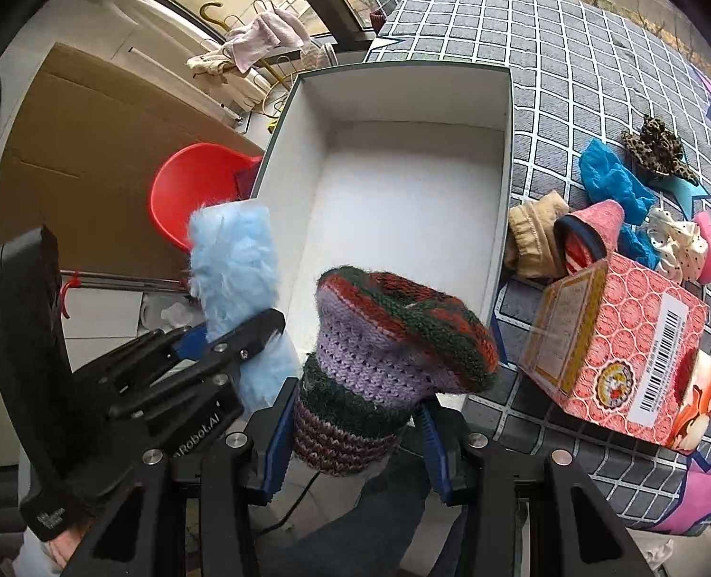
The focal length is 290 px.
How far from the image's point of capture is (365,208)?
0.988 feet

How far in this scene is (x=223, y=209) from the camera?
0.458 feet

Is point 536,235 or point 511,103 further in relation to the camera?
point 536,235

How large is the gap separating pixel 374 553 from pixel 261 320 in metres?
0.33

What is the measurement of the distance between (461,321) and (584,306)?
0.306 ft

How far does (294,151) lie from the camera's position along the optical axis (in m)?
0.27

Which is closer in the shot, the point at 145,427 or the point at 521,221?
the point at 145,427

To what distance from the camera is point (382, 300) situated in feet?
0.26

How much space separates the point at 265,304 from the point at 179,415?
0.08 m

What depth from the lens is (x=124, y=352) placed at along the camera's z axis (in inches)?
5.27

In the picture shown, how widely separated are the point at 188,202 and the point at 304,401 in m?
0.67

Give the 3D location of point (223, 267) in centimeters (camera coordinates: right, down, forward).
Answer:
(-6.7, -1.1, 13.9)

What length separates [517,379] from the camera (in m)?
0.23

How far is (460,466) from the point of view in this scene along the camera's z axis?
0.07 m

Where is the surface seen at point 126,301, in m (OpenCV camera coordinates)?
(-0.874, 0.031, 0.870)

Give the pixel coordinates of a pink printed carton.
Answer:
[630,355]

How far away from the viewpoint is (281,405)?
0.305 feet

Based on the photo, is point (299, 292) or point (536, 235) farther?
point (299, 292)
